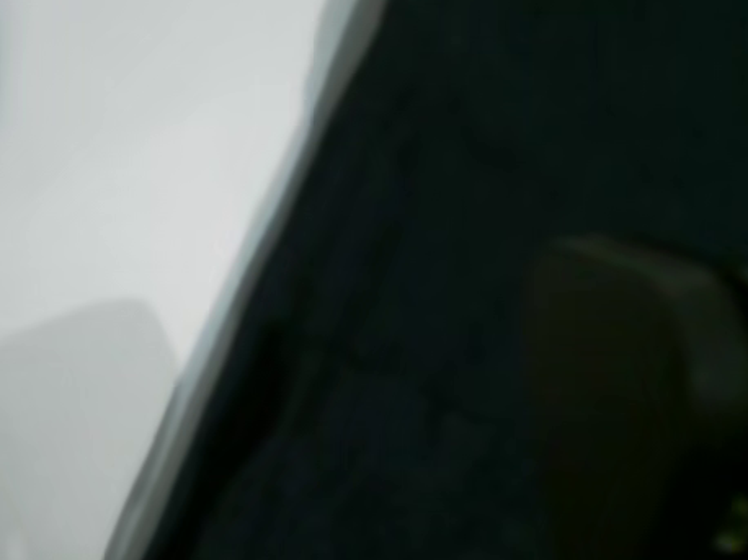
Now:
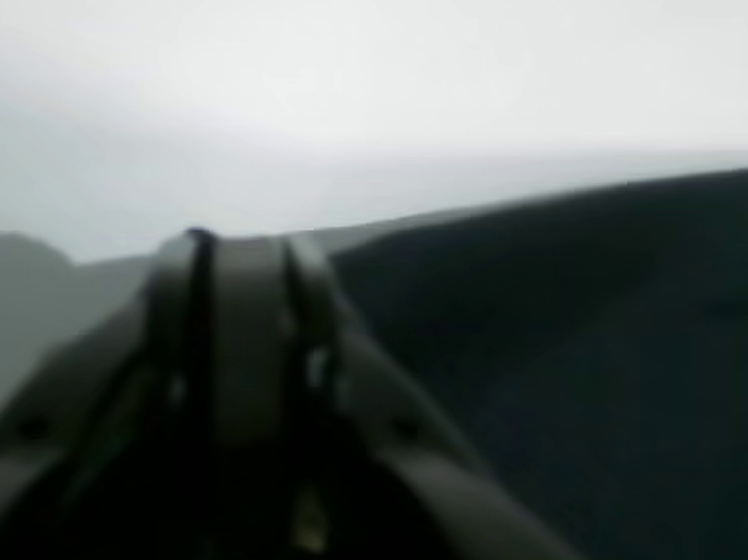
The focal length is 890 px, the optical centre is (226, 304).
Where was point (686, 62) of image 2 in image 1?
out of view
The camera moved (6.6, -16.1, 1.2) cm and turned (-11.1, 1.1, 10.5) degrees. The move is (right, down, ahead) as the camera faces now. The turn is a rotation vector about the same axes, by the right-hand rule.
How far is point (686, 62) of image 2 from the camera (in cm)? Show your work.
Match in image 1: out of view, so can't triangulate
Depth by eye ≈ 19.4 cm
